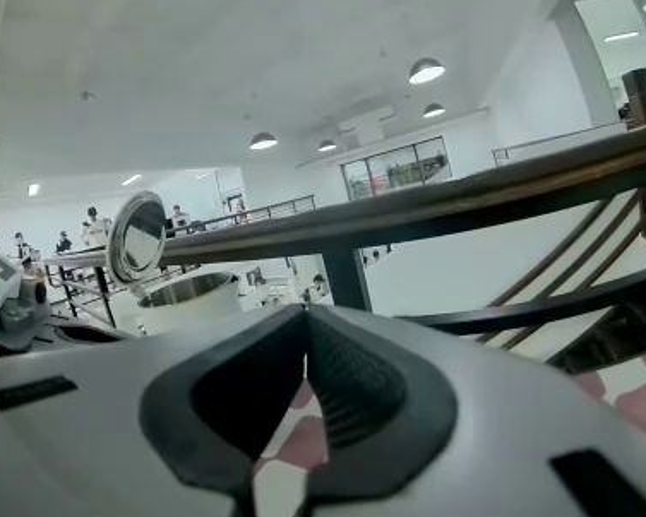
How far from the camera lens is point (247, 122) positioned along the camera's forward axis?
5010 millimetres

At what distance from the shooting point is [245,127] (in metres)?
5.072

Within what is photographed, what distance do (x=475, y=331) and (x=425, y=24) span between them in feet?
15.206

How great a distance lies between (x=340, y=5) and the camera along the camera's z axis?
92.44 inches

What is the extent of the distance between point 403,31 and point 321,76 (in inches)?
67.25

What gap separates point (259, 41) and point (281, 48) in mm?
403

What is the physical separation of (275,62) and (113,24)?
8.147 ft

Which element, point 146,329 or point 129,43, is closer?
point 146,329

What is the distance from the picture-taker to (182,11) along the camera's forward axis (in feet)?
6.177

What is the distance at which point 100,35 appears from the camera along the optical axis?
172.0 centimetres

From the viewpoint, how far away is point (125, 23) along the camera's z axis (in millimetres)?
1729

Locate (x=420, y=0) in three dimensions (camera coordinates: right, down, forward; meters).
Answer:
(1.463, -3.432, 2.322)

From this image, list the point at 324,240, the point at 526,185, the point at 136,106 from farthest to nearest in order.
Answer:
the point at 136,106, the point at 324,240, the point at 526,185

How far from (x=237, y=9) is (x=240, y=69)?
1.254 m

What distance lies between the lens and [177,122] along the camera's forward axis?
3968 millimetres

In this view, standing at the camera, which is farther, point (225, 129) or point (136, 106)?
point (225, 129)

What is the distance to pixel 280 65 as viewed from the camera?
136.36 inches

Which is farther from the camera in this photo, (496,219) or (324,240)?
(324,240)

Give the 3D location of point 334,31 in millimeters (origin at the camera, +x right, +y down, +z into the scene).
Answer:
(221, -3273, 2842)

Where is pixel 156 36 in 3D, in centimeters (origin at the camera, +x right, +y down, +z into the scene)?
(-218.4, -270.1, 213.0)

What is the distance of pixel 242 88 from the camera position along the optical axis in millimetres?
3867

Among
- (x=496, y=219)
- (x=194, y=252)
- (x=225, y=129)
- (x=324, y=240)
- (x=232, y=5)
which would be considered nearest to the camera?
(x=496, y=219)

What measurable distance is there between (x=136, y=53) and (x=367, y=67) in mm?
3955
